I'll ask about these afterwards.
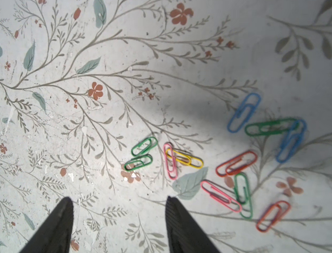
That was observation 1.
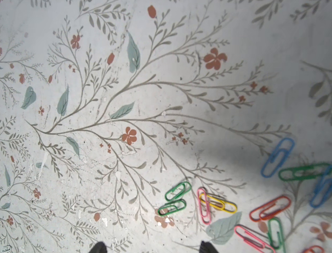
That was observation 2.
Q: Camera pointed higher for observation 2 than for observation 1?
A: yes
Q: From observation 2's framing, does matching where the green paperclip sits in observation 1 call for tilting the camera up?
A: no
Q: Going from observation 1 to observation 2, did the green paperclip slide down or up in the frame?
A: down
